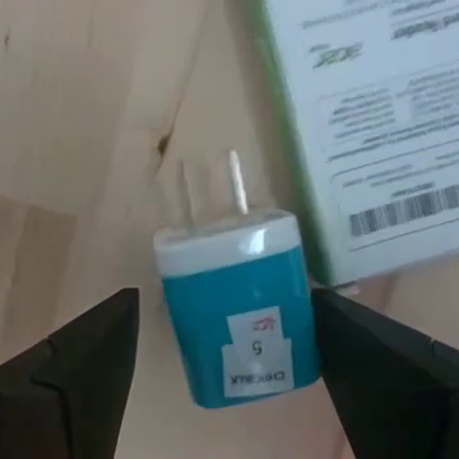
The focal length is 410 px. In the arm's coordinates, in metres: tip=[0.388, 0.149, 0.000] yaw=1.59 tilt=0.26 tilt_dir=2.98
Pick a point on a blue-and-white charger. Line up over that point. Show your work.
Blue-and-white charger: pixel (237, 310)
Spot straight below the gripper: (225, 301)
Error right in the image: about -0.001 m
Error up in the image: about 0.003 m
Image right, in the arm's axes = (cos(yaw), sin(yaw)) = (cos(1.59), sin(1.59)) = (-0.019, 1.000)
Image up, in the arm's axes = (-sin(yaw), cos(yaw)) = (-1.000, -0.019)
Move = error right * image right + error up * image up = -0.001 * (-0.019, 1.000) + 0.003 * (-1.000, -0.019) = (-0.003, -0.001) m
Target = tip + move = (0.388, 0.149) + (-0.003, -0.001) = (0.385, 0.148) m
Length of the move = sqrt((-0.003)^2 + (-0.001)^2) = 0.003 m
Already lined up (within 0.02 m)? 0.003 < 0.02, so yes
